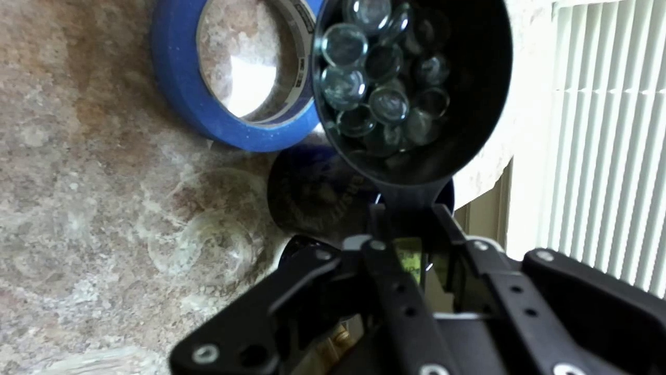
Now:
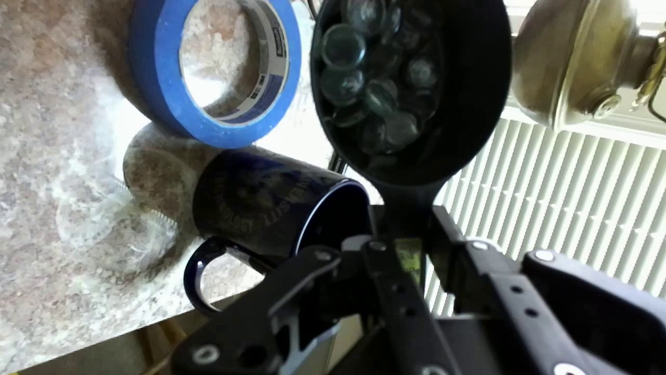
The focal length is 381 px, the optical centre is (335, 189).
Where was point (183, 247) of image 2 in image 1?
[273, 249]
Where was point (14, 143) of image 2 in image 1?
[92, 202]
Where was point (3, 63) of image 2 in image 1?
[57, 136]
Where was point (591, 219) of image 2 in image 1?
out of view
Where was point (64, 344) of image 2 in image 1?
hidden
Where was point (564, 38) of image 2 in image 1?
out of view
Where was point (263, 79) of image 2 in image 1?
[303, 62]
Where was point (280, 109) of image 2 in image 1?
hidden
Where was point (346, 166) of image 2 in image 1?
hidden
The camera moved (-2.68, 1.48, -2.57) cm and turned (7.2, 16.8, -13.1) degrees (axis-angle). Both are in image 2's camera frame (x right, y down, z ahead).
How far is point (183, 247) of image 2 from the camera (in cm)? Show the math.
In image 1: (273, 249)
Lens distortion: small
Corrected for the turn = (273, 249) rotated by (-7.2, -16.8, 13.1) degrees = (126, 276)
Disparity in x = 126 - 183 = -57 px
Pixels from centre = 126 - 335 = -209 px
Depth = (focal length * move right - pixels from centre * move ahead) / disparity = (381 * (-2.68) - (-209) * (-2.57)) / (-57) = (-1021.08 - 537.13) / (-57) = -1558.21 / (-57) = 27.3 cm
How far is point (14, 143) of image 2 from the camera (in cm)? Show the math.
In image 1: (92, 202)
Lens distortion: small
Corrected for the turn = (92, 202) rotated by (-7.2, -16.8, 13.1) degrees = (-110, 174)
Disparity in x = -110 - 14 = -124 px
Pixels from centre = -110 - 335 = -445 px
Depth = (focal length * move right - pixels from centre * move ahead) / disparity = (381 * (-2.68) - (-445) * (-2.57)) / (-124) = (-1021.08 - 1143.65) / (-124) = -2164.73 / (-124) = 17.5 cm
